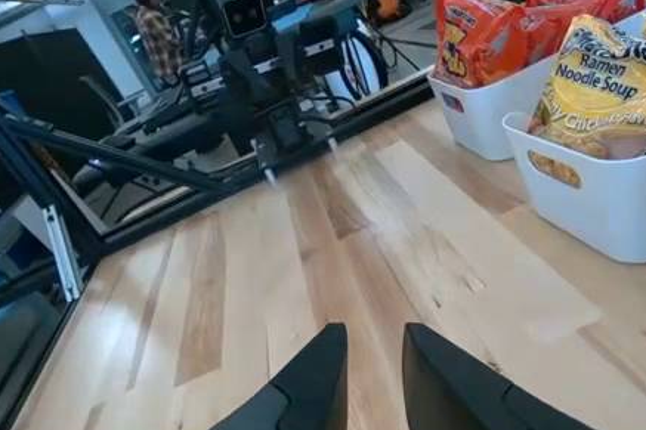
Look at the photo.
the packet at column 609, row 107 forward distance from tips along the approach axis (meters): 0.20
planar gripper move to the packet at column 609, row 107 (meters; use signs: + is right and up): (0.16, 0.04)
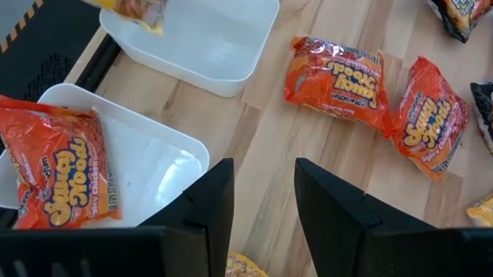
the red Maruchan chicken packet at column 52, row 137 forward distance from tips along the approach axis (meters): 0.16
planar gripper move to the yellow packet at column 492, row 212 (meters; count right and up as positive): (0.32, -0.18)
